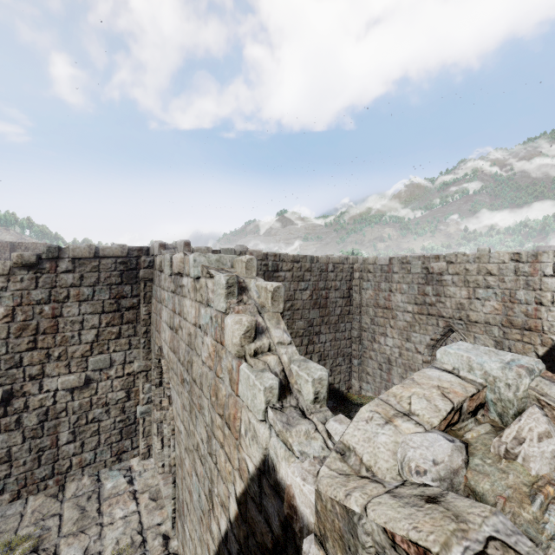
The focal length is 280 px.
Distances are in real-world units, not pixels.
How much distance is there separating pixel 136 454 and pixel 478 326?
40.1 feet

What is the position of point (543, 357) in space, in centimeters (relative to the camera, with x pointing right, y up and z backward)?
(777, -234, -811)

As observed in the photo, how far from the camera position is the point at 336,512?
1.15m

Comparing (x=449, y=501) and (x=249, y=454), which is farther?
(x=249, y=454)

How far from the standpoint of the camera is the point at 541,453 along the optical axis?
116 cm

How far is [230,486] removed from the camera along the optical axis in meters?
3.27

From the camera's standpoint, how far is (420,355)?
11.4 metres

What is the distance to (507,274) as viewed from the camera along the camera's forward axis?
871cm

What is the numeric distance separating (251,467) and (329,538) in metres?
1.77

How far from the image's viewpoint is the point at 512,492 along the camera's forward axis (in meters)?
1.04

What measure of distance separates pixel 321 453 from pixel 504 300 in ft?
31.4

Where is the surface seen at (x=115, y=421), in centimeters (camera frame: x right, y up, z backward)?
(-508, -454, -872)

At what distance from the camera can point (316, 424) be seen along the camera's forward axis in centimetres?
245

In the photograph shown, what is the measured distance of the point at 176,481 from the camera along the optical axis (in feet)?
20.9

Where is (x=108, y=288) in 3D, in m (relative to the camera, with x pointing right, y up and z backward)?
(-5.06, -0.33, -8.33)

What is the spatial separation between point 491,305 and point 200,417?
31.5ft

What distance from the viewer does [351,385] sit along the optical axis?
14.0 meters

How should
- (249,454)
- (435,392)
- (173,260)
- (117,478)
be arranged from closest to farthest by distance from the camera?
(435,392), (249,454), (173,260), (117,478)

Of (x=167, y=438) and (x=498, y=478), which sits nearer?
(x=498, y=478)

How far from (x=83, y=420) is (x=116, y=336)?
2606 millimetres

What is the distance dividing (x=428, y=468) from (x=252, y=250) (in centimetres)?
999

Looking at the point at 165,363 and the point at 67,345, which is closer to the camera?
the point at 165,363

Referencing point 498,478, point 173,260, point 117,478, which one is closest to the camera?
point 498,478
